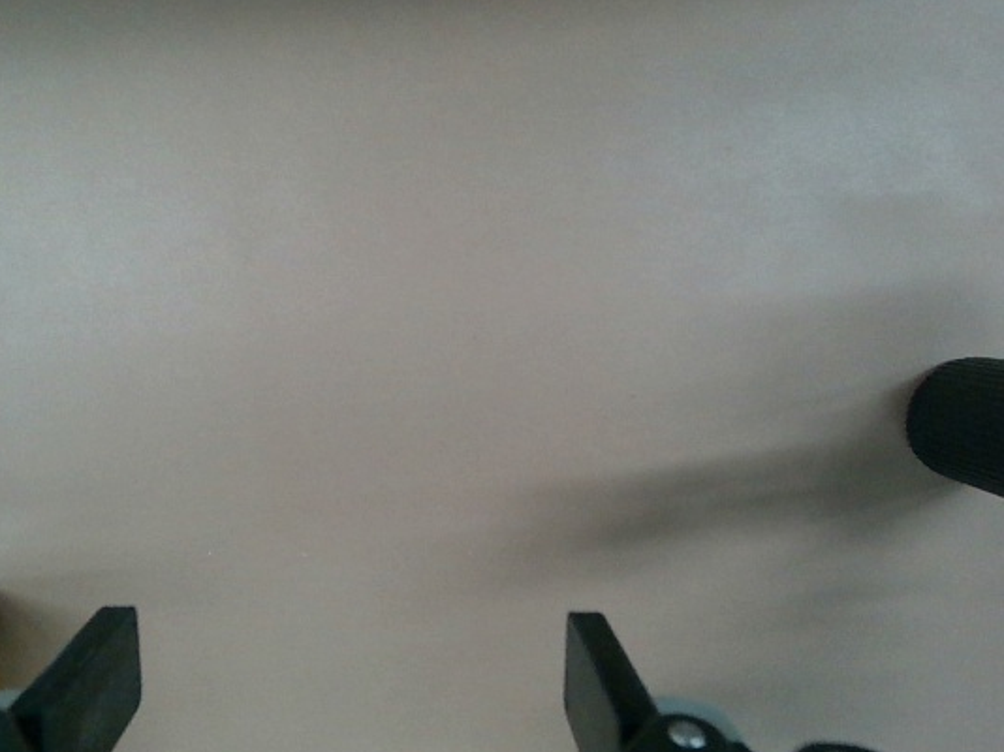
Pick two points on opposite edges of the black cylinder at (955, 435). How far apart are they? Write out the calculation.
True size ≈ 8.8 cm
Opposite edges: (955, 361), (955, 480)
Size in pixels = 480 − 361 = 119 px
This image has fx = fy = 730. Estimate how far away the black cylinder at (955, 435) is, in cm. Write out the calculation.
Depth = focal length × true size / size in pixels = 730 × 8.8 / 119 = 54.0 cm
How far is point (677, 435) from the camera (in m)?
0.56
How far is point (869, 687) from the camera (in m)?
0.58
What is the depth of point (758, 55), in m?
0.53
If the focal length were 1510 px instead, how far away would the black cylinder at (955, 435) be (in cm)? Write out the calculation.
Depth = focal length × true size / size in pixels = 1510 × 8.8 / 119 = 111.7 cm
